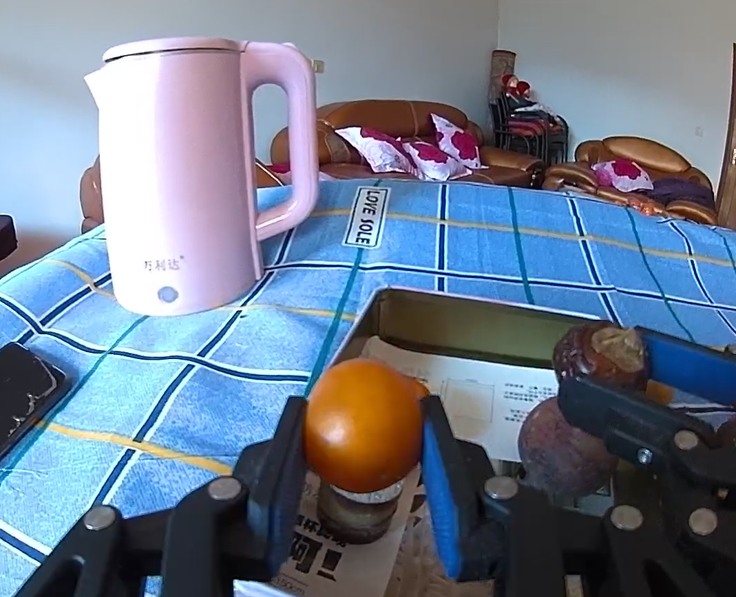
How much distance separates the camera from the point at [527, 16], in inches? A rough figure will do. 138 in
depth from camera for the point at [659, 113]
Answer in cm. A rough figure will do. 301 cm
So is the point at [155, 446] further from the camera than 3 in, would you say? yes
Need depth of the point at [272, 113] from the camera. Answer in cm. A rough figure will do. 237 cm
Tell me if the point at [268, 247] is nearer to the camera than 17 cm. no
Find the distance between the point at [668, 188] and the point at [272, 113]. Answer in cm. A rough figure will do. 305 cm
